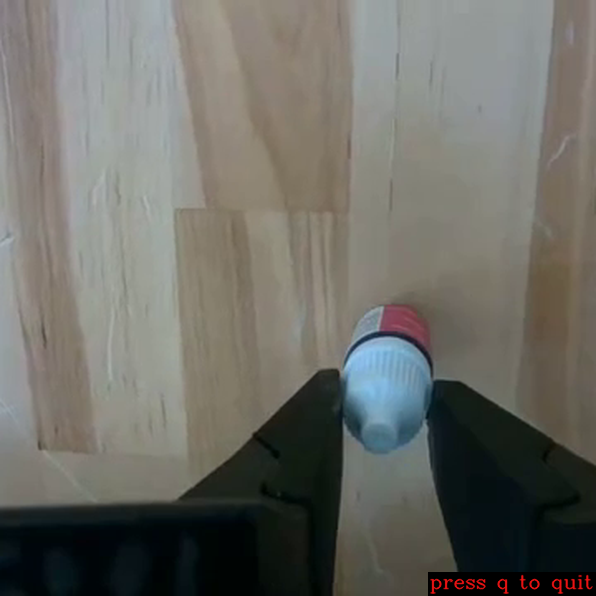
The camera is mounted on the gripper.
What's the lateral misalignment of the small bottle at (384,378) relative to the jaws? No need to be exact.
left by 2 mm
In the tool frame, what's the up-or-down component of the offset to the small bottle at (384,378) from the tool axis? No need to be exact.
up by 8 mm
